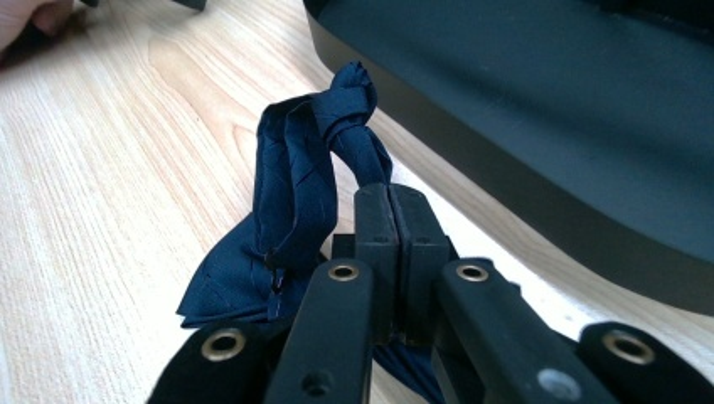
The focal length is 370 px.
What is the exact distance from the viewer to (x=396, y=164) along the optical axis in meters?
0.167

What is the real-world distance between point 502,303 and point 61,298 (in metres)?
0.172

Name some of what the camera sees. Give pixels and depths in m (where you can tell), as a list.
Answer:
- black oval tray (539,143): 0.161 m
- dark blue bow tie (295,177)

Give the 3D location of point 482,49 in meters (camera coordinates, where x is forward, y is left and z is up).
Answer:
(0.201, -0.070, 0.084)

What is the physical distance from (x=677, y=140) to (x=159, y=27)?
0.316 m

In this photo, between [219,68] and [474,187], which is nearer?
[474,187]

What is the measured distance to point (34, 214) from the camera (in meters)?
0.177

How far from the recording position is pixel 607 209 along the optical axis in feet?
0.459

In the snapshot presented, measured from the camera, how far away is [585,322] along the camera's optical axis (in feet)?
0.396

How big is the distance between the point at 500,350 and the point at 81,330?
15.8cm

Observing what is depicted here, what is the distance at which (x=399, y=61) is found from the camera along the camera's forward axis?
0.671ft

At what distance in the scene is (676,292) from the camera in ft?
0.368

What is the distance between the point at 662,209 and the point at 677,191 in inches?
0.46

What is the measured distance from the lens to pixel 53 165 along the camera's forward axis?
0.195 metres

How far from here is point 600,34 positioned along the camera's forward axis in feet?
0.639

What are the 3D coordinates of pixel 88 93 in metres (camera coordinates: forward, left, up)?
(0.229, 0.169, 0.068)

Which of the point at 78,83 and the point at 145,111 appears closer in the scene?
the point at 145,111

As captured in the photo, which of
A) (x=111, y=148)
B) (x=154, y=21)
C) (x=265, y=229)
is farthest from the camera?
(x=154, y=21)
